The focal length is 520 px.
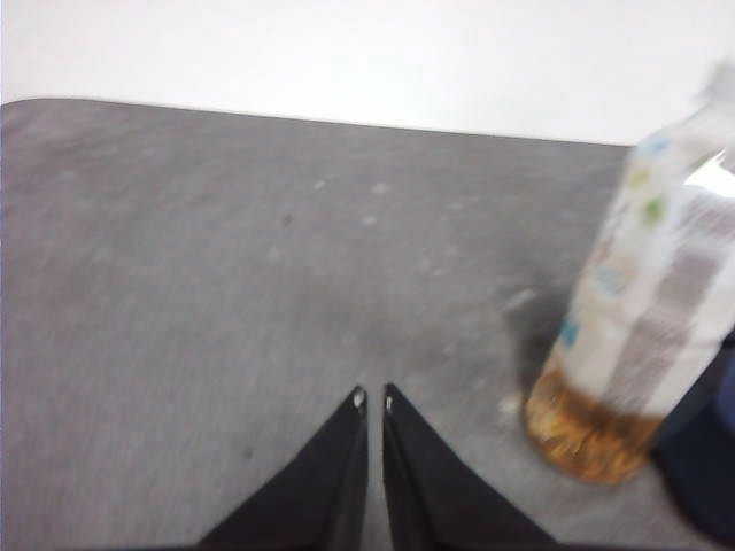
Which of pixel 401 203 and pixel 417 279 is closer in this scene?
pixel 417 279

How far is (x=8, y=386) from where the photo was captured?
28.6 cm

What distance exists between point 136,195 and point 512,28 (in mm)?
481

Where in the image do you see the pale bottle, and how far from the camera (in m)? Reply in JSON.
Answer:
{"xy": [636, 333], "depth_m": 0.213}

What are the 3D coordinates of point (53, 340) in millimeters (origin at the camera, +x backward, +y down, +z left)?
(-317, 39, 195)

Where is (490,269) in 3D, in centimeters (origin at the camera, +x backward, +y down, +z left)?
(-44.0, -0.6, -9.7)

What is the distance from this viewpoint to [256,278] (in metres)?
0.391

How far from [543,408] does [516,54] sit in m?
0.536

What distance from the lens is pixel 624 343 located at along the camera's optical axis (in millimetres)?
217

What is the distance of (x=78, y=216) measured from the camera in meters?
0.431

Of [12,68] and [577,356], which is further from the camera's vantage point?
[12,68]

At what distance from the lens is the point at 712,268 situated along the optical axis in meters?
0.196

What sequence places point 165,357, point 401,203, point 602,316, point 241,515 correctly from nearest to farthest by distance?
point 241,515 < point 602,316 < point 165,357 < point 401,203

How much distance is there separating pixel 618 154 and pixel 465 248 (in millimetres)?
391

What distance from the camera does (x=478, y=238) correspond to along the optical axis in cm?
48.1

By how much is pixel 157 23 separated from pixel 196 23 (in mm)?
44

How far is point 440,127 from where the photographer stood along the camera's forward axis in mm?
719

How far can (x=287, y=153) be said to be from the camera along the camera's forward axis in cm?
59.3
